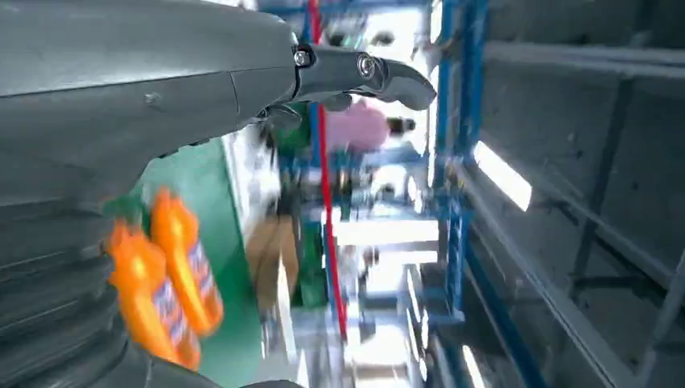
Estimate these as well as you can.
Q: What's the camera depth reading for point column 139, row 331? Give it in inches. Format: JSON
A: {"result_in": 19.5}
